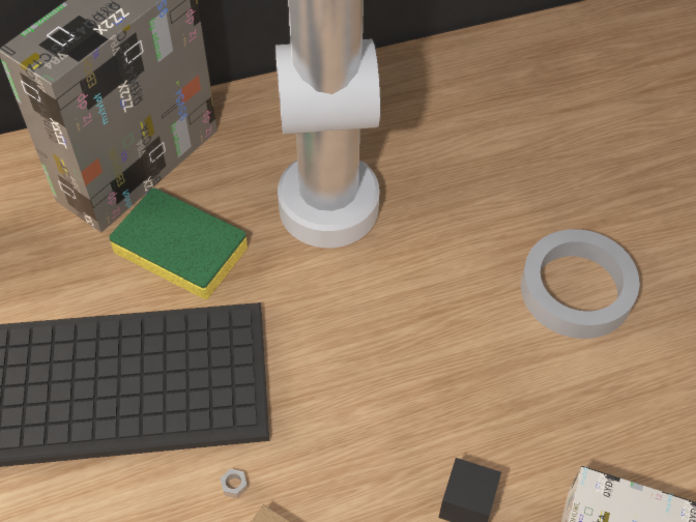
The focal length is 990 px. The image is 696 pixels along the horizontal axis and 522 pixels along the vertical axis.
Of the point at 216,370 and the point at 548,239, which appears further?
the point at 548,239

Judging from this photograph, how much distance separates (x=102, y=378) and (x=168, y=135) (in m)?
0.247

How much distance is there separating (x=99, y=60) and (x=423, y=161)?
0.340 meters

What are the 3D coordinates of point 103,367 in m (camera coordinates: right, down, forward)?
(-0.207, 0.090, 0.849)

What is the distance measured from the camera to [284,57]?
795 millimetres

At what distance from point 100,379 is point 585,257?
0.455m

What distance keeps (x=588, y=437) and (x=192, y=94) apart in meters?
0.482

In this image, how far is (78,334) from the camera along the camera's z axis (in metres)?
0.867

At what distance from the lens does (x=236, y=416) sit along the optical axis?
824mm

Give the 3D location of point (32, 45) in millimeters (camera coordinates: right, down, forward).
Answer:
(-254, -174, 808)

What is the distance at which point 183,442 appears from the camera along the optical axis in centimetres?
81.5

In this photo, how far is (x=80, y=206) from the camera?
3.067 ft

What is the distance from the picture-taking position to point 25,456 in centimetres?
80.7

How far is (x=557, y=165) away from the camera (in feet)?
3.282

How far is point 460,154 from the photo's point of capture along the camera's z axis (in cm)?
100.7

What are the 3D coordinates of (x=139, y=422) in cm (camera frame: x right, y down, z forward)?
(-17.1, 13.2, 82.1)

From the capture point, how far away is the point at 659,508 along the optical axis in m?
0.741

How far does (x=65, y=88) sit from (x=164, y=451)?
11.97 inches

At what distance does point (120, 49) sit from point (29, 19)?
5.83 inches
